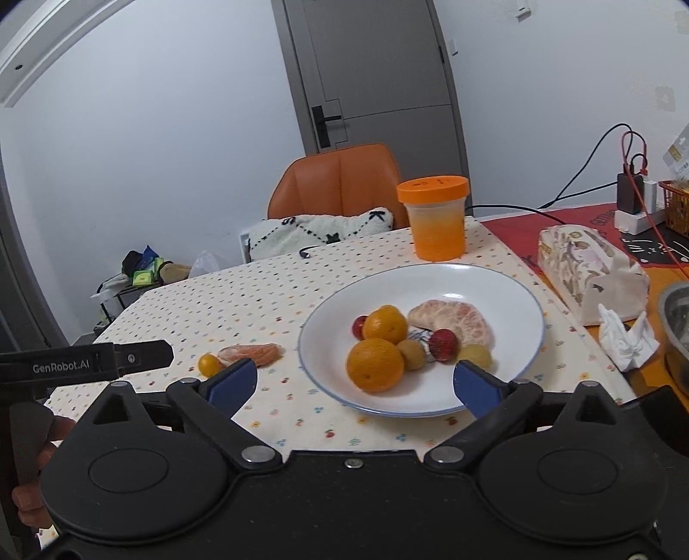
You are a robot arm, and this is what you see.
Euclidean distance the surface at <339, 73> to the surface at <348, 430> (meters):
1.75
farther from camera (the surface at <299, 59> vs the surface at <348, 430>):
surface at <299, 59>
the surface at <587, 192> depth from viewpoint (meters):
0.71
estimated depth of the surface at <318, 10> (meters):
1.28
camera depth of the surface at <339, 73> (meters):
1.46
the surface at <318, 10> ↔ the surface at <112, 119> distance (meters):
1.42
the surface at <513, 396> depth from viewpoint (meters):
0.08
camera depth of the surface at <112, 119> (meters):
1.41
